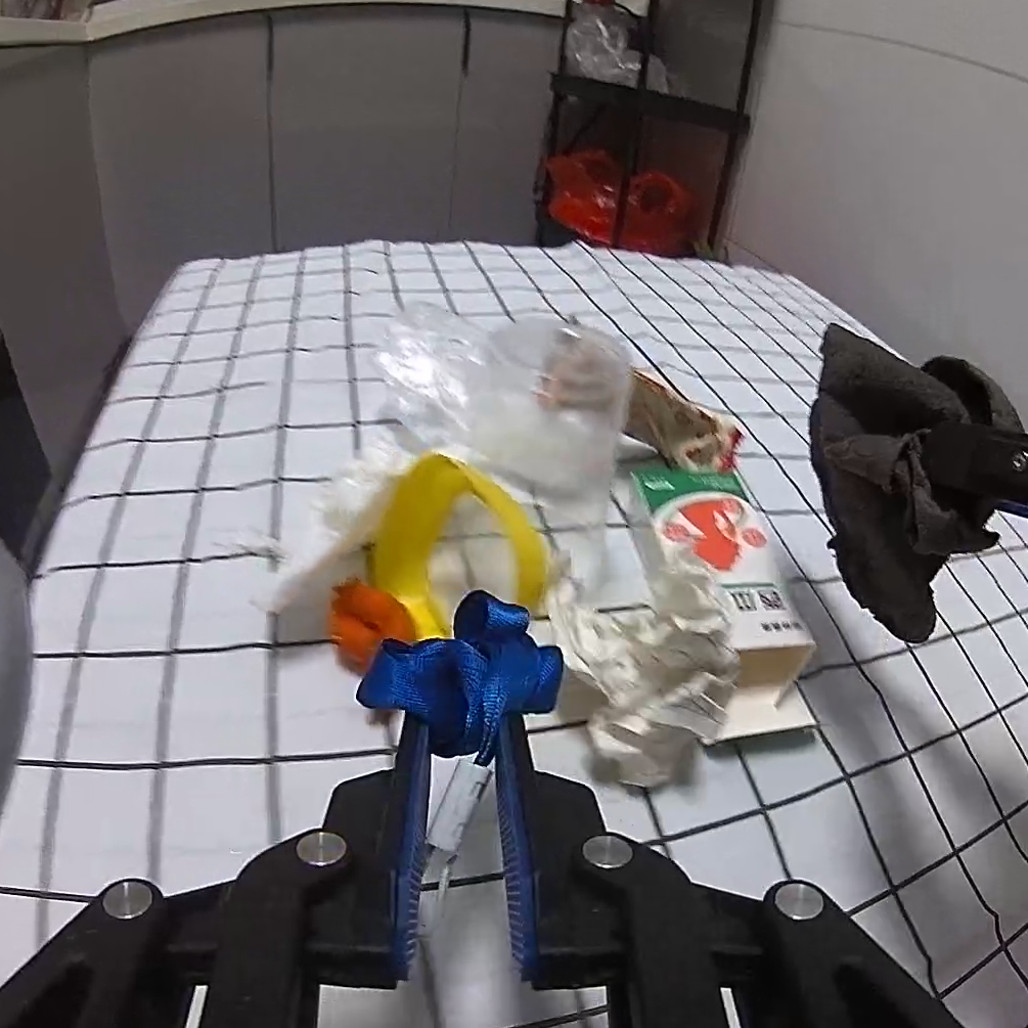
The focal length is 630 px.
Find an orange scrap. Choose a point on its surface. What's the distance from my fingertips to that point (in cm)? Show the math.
Where the fingertips would meet: at (462, 735), depth: about 13.1 cm
Orange scrap: at (366, 619), depth: about 20.9 cm
Forward = object depth - fingertip depth = 20.9 - 13.1 = 7.8 cm
Right of the fingertips: about -3.3 cm
Down from the fingertips: about -1.9 cm
Straight-line distance = sqrt(forward^2 + right^2 + down^2) = sqrt(7.8^2 + (-3.3)^2 + (-1.9)^2) = 8.7 cm
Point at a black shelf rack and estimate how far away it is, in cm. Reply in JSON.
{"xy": [653, 92], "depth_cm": 67.7}
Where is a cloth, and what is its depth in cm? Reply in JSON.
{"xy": [888, 481], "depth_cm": 15.2}
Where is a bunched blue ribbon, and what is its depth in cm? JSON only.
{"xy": [463, 670], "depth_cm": 11.8}
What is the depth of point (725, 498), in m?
0.25
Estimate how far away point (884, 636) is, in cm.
24.0
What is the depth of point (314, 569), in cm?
21.5
